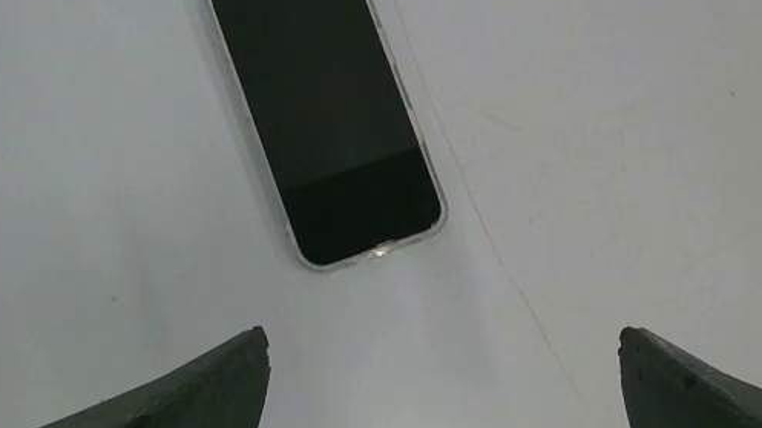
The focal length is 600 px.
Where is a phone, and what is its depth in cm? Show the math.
Location: (295, 16)
Edges: (256, 130), (397, 80)
Apparent size = √((397 − 256)² + (130 − 80)²) = 150 px
Real size ≈ 7.1 cm
Distance from the camera = focal length × real size / apparent size = 600 × 7.1 / 150 = 28.4 cm
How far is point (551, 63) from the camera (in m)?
0.305
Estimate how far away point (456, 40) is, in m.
0.299
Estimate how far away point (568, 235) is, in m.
0.298
